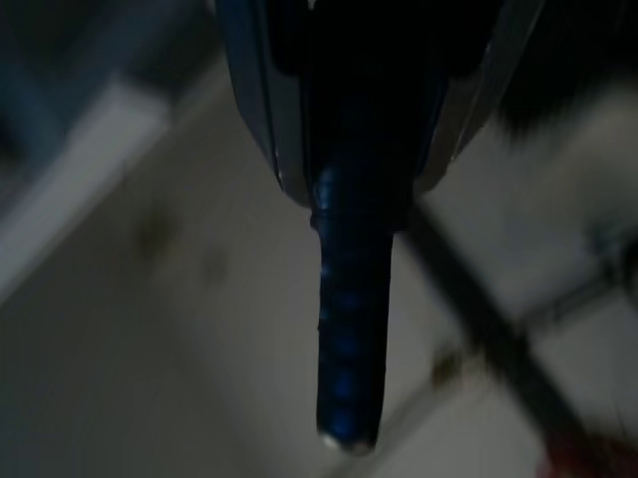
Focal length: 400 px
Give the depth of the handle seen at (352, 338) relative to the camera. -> 7.4 cm
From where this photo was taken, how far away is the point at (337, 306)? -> 7.5 cm
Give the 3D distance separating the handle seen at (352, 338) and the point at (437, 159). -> 3.9 cm
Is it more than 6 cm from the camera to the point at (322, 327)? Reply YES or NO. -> YES
